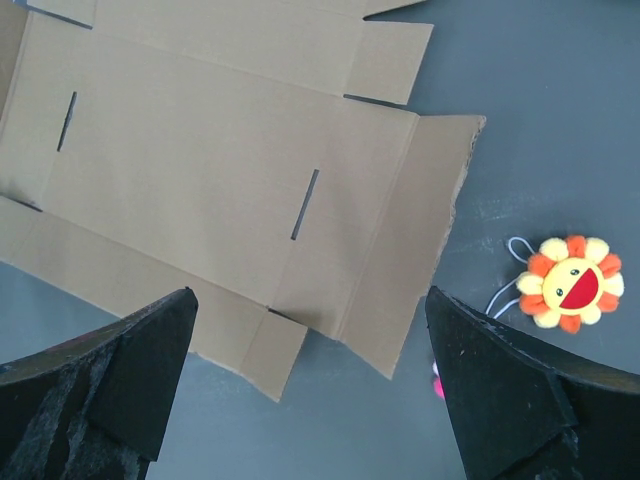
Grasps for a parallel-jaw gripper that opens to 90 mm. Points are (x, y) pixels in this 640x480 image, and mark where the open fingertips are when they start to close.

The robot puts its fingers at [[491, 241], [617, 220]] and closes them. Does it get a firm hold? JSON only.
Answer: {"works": false, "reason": "slips"}

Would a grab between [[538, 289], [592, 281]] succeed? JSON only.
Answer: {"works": false, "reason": "too_narrow"}

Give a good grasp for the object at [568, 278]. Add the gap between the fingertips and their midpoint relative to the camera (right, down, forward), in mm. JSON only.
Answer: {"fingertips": [[543, 343], [585, 220]], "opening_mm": 90, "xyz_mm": [169, 27, 269]}

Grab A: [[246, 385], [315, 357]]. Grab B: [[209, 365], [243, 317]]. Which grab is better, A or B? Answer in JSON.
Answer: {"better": "A", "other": "misses"}

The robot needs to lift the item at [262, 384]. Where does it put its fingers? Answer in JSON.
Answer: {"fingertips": [[247, 360], [300, 387]]}

